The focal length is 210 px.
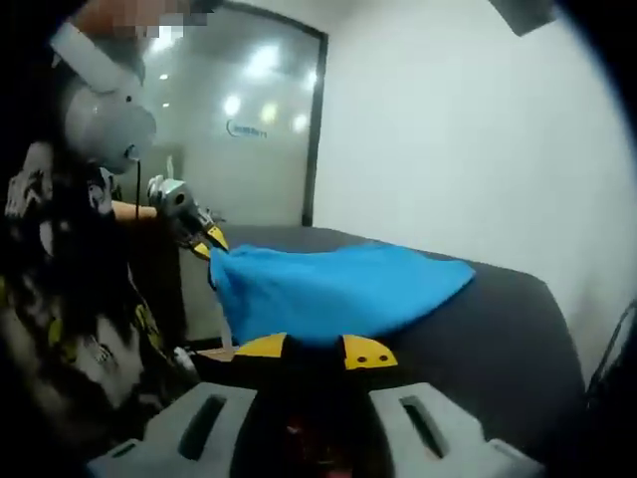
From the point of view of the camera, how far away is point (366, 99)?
0.91 metres

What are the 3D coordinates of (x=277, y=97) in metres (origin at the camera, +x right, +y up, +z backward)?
(-0.249, 0.861, -1.052)

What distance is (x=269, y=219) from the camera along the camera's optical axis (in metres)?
1.23

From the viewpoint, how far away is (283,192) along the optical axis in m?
1.24

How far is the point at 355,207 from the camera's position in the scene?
103.4 cm

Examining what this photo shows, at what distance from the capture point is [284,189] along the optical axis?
1.24 m

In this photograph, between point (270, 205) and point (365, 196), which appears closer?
point (365, 196)

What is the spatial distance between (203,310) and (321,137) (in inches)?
50.22

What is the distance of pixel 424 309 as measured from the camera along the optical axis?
0.21 metres

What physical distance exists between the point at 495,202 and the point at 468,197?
0.11 meters

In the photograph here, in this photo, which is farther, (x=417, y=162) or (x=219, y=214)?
(x=219, y=214)

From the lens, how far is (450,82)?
54.0cm

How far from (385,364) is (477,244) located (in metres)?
0.72

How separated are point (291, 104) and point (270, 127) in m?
0.23

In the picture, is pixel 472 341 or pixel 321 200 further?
pixel 321 200

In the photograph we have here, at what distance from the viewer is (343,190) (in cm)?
109.3

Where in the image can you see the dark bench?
(498, 329)

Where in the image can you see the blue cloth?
(333,291)

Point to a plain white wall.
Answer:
[468, 139]

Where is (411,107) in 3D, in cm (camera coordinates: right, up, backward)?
(40.6, 57.1, -71.5)
